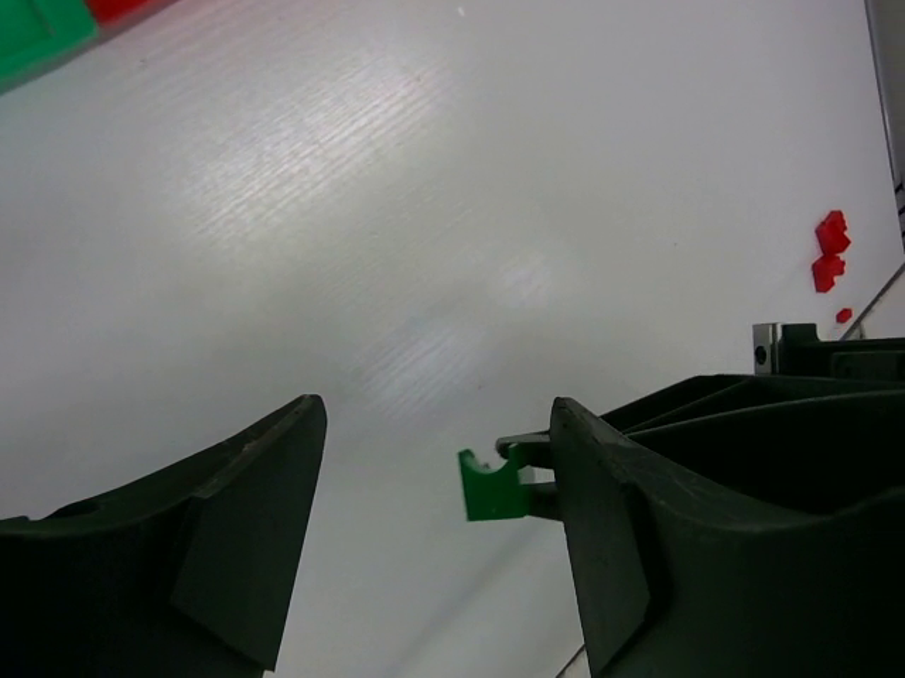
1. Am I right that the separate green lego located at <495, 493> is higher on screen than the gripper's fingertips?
no
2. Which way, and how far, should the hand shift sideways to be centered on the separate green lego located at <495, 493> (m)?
0.016m to the right
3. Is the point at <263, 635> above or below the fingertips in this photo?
below
